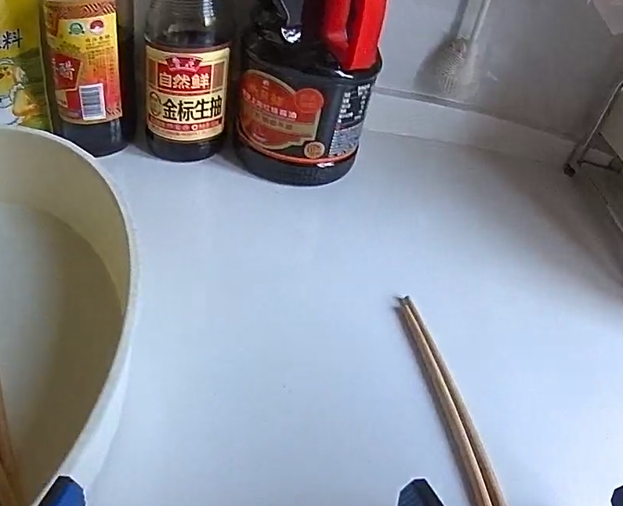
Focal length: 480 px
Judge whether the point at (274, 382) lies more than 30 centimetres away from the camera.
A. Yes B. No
B
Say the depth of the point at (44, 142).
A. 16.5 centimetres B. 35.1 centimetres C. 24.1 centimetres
C
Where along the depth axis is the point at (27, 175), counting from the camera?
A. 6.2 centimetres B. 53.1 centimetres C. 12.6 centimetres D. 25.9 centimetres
D
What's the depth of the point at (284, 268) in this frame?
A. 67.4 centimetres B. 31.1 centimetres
B
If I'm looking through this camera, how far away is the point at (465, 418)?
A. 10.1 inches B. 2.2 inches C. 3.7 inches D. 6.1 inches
A
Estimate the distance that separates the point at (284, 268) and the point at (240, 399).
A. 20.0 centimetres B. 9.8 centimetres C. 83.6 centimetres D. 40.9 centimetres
B
